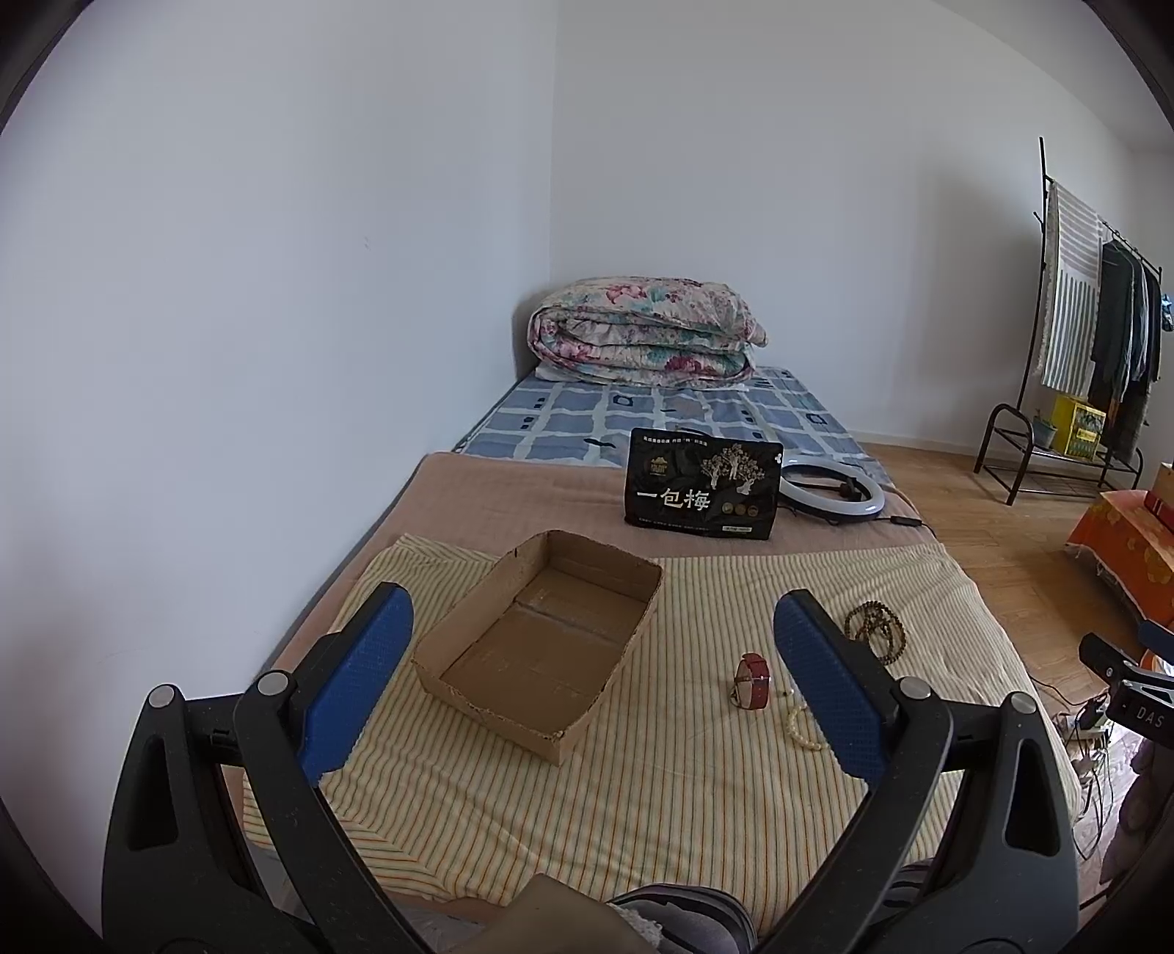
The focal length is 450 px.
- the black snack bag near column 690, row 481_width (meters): 0.15
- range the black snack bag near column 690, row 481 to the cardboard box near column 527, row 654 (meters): 0.35
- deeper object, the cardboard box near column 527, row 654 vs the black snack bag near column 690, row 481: black snack bag
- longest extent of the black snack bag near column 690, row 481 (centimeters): 23
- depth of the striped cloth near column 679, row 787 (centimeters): 32
